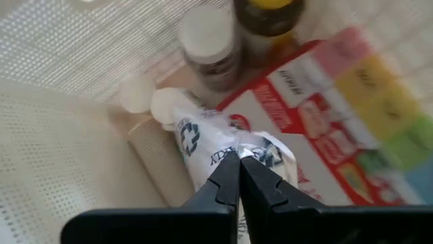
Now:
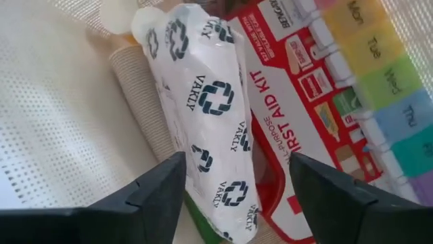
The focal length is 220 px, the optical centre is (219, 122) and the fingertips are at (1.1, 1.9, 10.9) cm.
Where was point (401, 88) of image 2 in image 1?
[427, 147]
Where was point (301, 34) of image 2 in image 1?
[314, 99]
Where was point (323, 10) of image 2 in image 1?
[334, 80]
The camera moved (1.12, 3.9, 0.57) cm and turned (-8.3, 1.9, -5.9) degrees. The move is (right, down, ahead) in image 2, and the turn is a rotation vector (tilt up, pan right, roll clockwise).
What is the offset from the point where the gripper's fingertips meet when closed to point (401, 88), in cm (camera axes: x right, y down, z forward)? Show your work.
In image 1: (427, 147)
Lens distortion: small
Without the rotation = (427, 147) rotated by (8.3, -1.9, 5.9) degrees = (409, 135)
Parallax in y = 135 - 88 = 47 px
Pixels from centre = 135 - 122 = 13 px
Depth = (focal length × move down - pixels from centre × move ahead) / parallax = (220 × 3.9 - 13 × 0.57) / 47 = (858 - 7.41) / 47 = 850.59 / 47 = 18.1 cm
Right of the camera = (x - centre x) × depth / focal length = (401 - 219) × 18.1 / 220 = 15.0 cm
Down from the camera = (y - centre y) × depth / focal length = (88 - 122) × 18.1 / 220 = -2.8 cm
From the fingertips = (right, down, depth) - fingertips = (15.0, -2.8, 18.1) - (1.1, 1.9, 10.9) = (13.9, -4.7, 7.2) cm
Would the fingertips close on that exact spot? no
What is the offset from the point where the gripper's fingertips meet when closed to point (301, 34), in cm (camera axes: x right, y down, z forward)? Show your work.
In image 1: (314, 99)
Lens distortion: small
Without the rotation = (314, 99) rotated by (8.3, -1.9, 5.9) degrees = (311, 76)
Parallax in y = 76 - 34 = 42 px
Pixels from centre = 76 - 122 = -46 px
Depth = (focal length × move down - pixels from centre × move ahead) / parallax = (220 × 3.9 - (-46) × 0.57) / 42 = (858 - (-26.22)) / 42 = 884.22 / 42 = 21.1 cm
Right of the camera = (x - centre x) × depth / focal length = (301 - 219) × 21.1 / 220 = 7.9 cm
Down from the camera = (y - centre y) × depth / focal length = (34 - 122) × 21.1 / 220 = -8.4 cm
From the fingertips = (right, down, depth) - fingertips = (7.9, -8.4, 21.1) - (1.1, 1.9, 10.9) = (6.8, -10.3, 10.2) cm
Would the fingertips close on that exact spot? no
